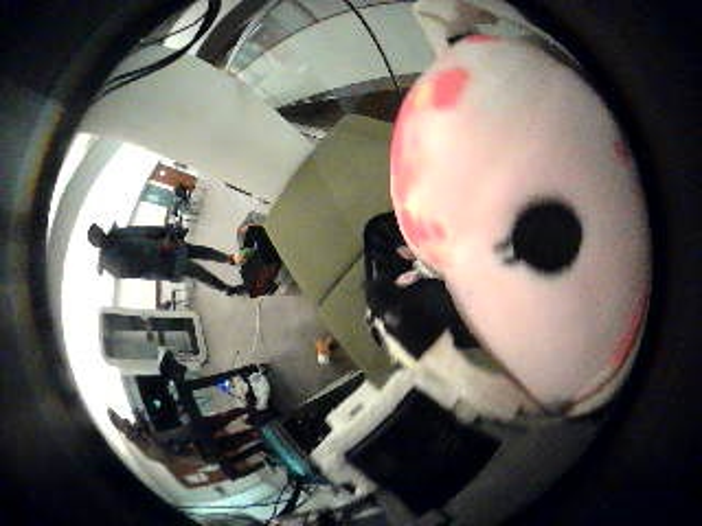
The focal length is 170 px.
1. camera to the spot at pixel (x=356, y=356) distance pls
Report lengths in cm.
Close to 48.9cm.
2. The spot at pixel (x=321, y=371) is how far from the camera? Report lengths in cm.
103.9cm from the camera.
3. Is it the spot at pixel (x=354, y=360) or the spot at pixel (x=301, y=128) that's farther from the camera?
Looks like the spot at pixel (x=301, y=128).
4. Say the depth of the spot at pixel (x=290, y=299). Report lengths in cm.
126.2cm or so.
